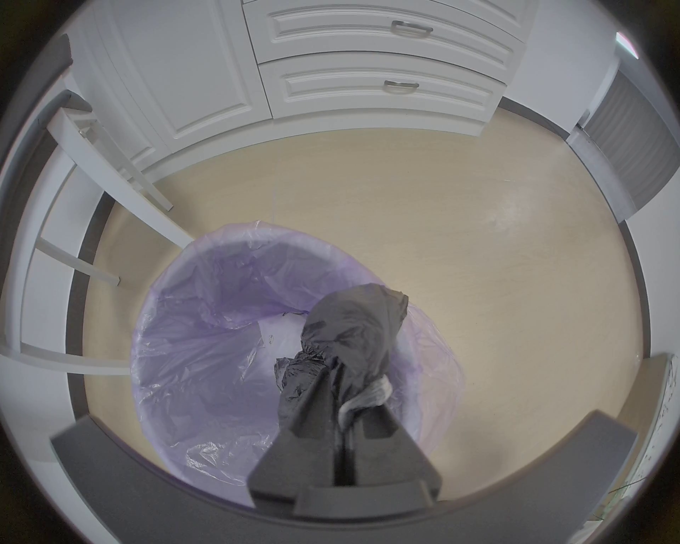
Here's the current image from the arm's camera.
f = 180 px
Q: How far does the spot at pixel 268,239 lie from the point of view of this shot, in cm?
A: approx. 11.9 cm
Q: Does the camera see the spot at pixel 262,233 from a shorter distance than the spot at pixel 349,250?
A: yes
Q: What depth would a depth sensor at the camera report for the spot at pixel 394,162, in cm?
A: approx. 47.7 cm
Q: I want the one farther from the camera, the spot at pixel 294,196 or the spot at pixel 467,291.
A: the spot at pixel 294,196
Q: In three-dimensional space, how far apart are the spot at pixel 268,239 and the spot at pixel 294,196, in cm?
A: approx. 37.2 cm
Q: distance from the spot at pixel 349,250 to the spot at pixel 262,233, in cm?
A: approx. 27.9 cm
